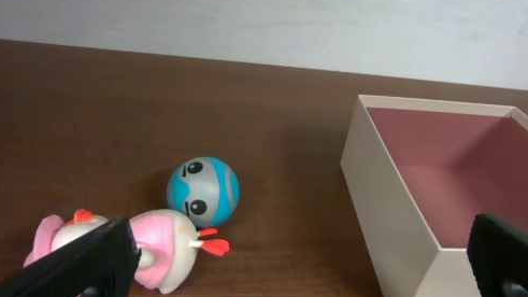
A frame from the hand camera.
gripper pushed 60 mm where it points... still short of the blue ball-shaped toy at (203, 194)?
Answer: yes
Along the approach direction, how far is the pink-white duck toy at (168, 235) past the fingertips? [mm] Digits only.
Answer: 102
how much do we shift the wrist sideways to center the fingers on the pink-white duck toy at (168, 235)
[mm] Digits only. Use signs: + is right.
Answer: -92
how far left or right do the fingers have to go to be in line with the blue ball-shaped toy at (203, 194)
[mm] Digits only. Positive means right.
Answer: -79
